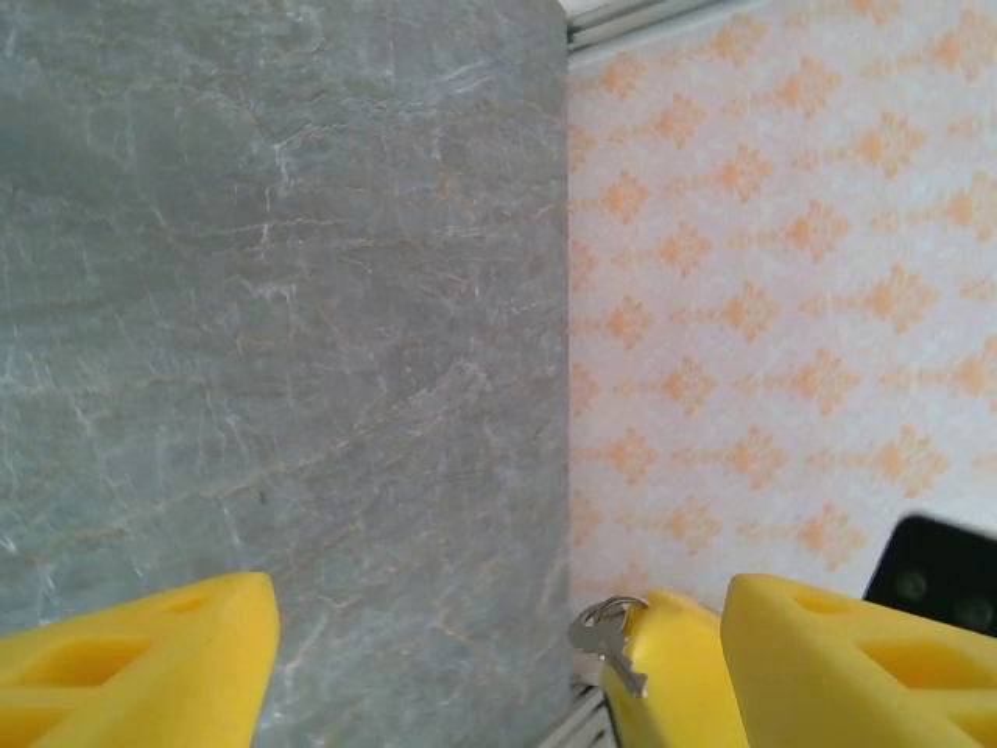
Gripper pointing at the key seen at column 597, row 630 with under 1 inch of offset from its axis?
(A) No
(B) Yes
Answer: A
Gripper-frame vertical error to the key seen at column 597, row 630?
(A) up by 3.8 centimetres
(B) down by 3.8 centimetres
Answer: B
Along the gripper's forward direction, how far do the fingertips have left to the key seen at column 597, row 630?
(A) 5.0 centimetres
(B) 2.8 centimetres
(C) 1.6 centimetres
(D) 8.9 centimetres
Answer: B
